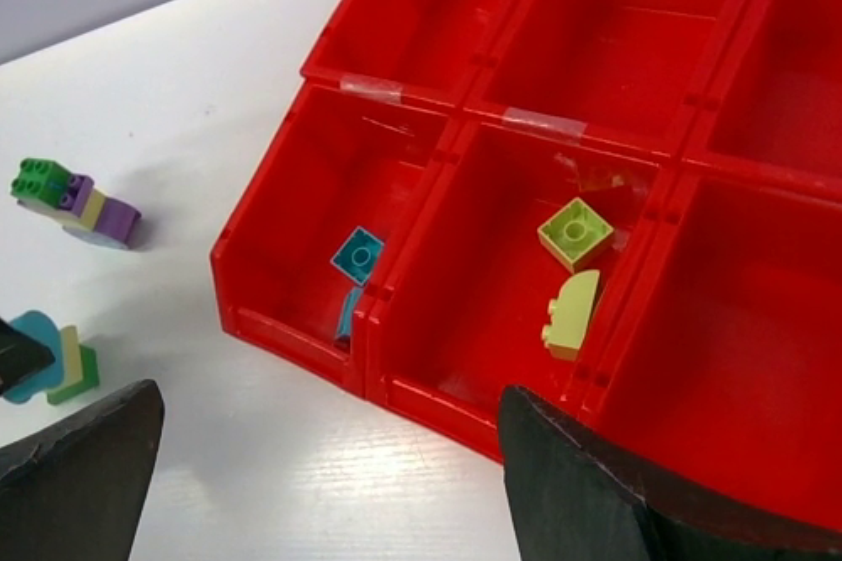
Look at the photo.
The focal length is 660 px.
Question: How far forward until the jaws are level with the green lego at <42, 181>? A rough figure will do.
Answer: 299 millimetres or so.

Question: How far forward until the jaws are level with the red tray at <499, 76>? A rough figure will do.
Answer: 269 millimetres or so.

Question: Which side of the fingers is the green lego at <42, 181> on, and how far over? A rough figure will do.
Answer: Estimate: 220 millimetres left.

Question: In image terms, is the red tray left of the end effector? Answer yes or no.
Answer: no

